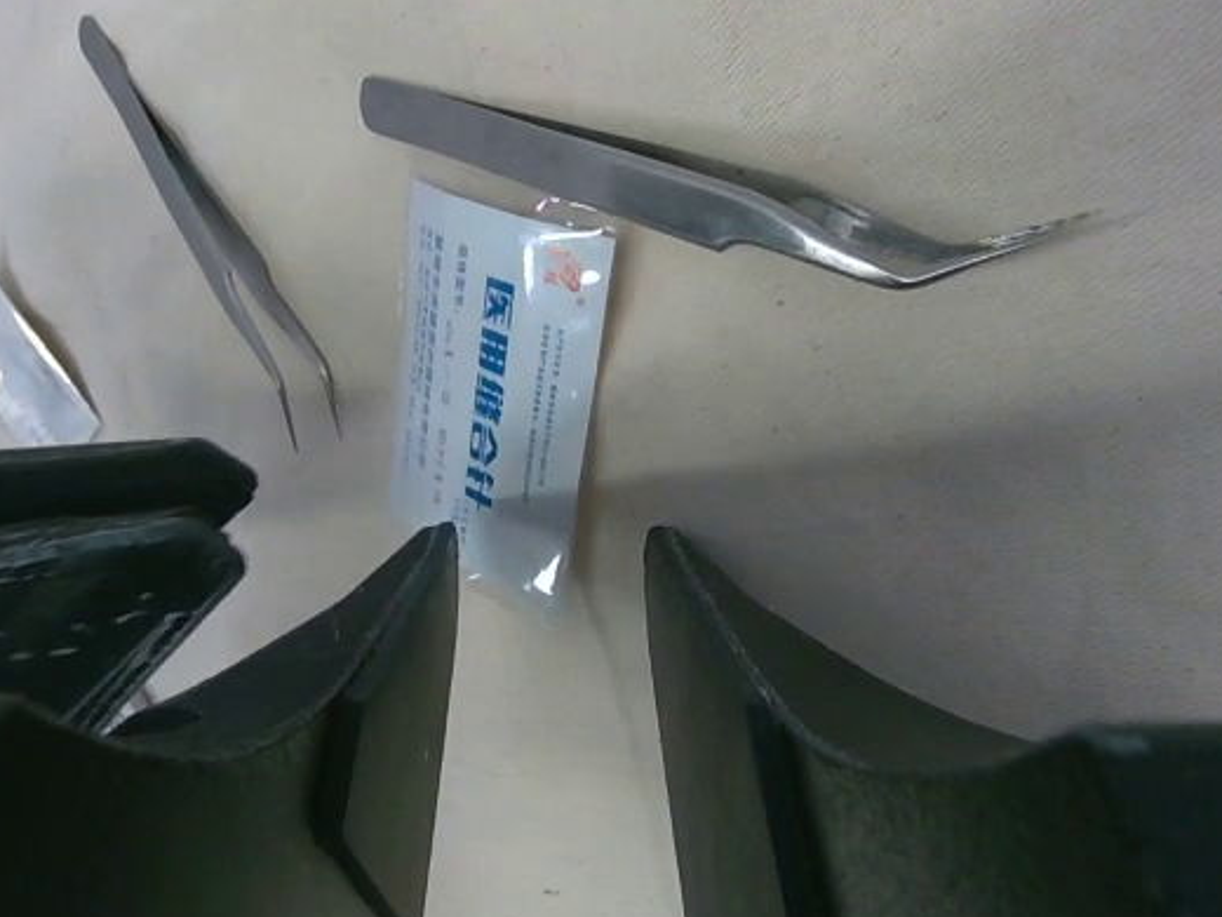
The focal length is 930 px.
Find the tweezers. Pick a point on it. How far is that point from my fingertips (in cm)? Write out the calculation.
Where the fingertips would meet: at (550, 549), depth ≈ 14.9 cm
Tweezers: at (720, 205), depth ≈ 12.0 cm
Forward = object depth - fingertip depth = 12.0 - 14.9 = -2.9 cm
Right of the fingertips ≈ 2.2 cm
Down from the fingertips ≈ -4.8 cm
Total distance = sqrt(forward^2 + right^2 + down^2) = sqrt((-2.9)^2 + 2.2^2 + (-4.8)^2) = 6.0 cm
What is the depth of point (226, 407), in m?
0.224
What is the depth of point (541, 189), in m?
0.141
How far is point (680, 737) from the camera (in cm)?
11.1
